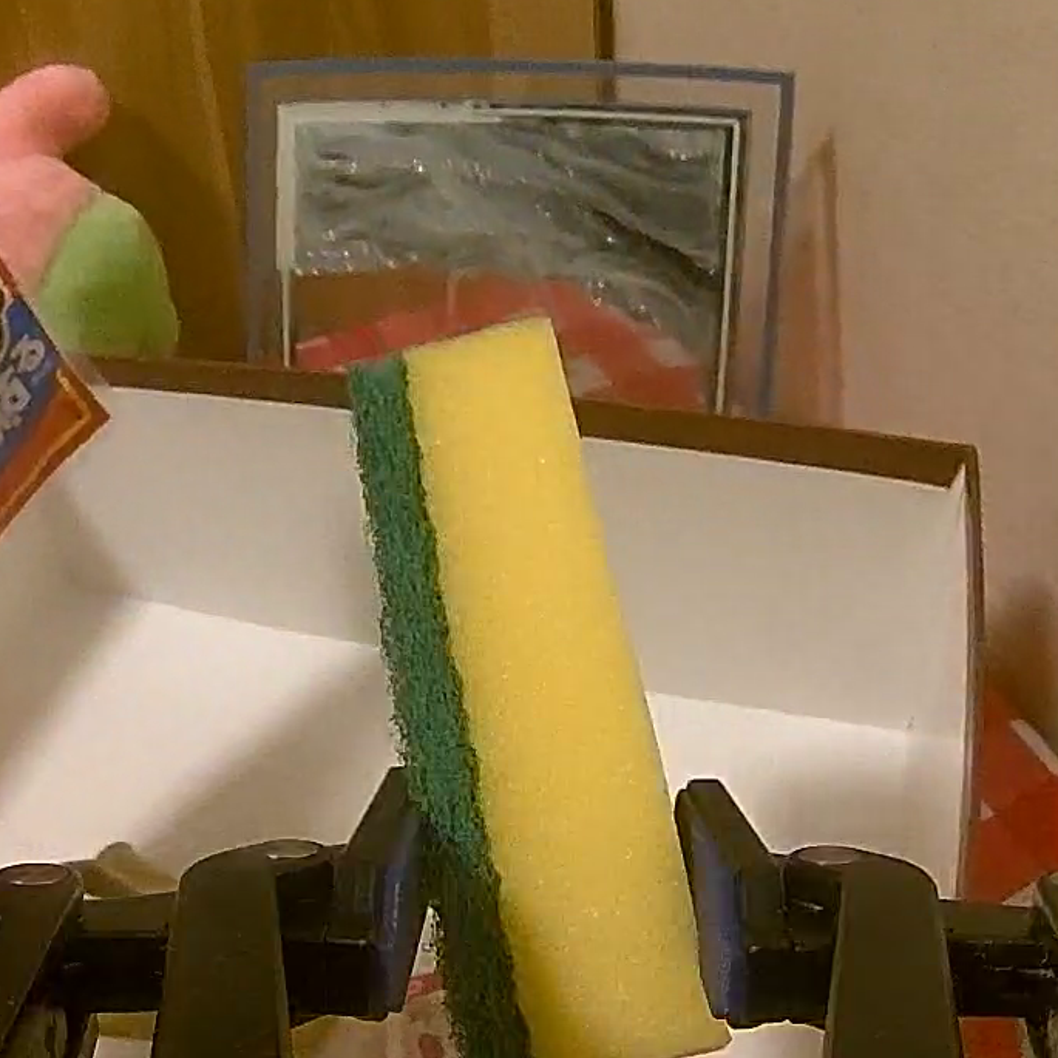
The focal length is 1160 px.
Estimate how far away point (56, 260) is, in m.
0.42
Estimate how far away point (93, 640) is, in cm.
42.8
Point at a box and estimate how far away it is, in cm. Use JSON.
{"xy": [158, 668], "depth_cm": 41.5}
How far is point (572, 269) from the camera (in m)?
0.43
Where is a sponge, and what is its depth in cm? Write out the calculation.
Location: (536, 779)
Edges: (402, 738), (637, 681)
Apparent size = sqrt((637 - 402)**2 + (738 - 681)**2) = 242 px
Actual size ~ 2.8 cm
Distance from the camera = focal length * actual size / apparent size = 1160 * 2.8 / 242 = 13.4 cm
